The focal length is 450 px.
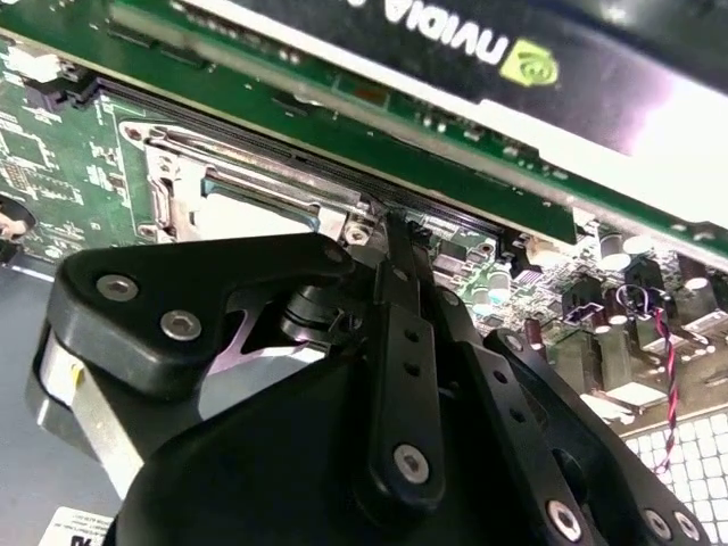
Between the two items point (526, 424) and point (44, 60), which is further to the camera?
point (44, 60)

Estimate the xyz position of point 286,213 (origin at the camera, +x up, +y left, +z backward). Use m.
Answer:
(0.020, 0.026, -0.157)

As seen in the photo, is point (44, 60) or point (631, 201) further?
point (44, 60)

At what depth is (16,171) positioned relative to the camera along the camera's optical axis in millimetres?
178

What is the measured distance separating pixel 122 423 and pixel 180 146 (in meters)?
0.103

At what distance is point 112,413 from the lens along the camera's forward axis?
0.066 meters

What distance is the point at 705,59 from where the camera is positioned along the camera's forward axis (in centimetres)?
3.7

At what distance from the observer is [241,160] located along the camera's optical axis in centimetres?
14.7

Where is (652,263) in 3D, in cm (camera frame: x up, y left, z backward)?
(0.2, -9.6, -14.8)

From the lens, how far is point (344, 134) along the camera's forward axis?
0.101 m

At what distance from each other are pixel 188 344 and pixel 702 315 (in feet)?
0.510

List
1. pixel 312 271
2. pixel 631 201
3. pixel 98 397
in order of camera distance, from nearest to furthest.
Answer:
pixel 631 201, pixel 98 397, pixel 312 271

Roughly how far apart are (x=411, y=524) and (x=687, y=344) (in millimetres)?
145

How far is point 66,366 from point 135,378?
0.046 feet

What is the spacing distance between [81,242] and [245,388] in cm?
11.1

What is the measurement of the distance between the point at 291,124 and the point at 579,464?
95 millimetres

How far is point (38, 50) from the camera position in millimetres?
111

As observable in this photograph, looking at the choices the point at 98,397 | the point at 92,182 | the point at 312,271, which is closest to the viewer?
the point at 98,397

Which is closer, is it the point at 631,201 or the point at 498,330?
the point at 631,201

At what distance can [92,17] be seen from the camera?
9.7 centimetres

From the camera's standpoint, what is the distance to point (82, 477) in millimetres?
194

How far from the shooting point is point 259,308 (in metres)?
0.100

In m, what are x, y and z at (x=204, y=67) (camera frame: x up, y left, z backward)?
(0.045, 0.035, -0.099)
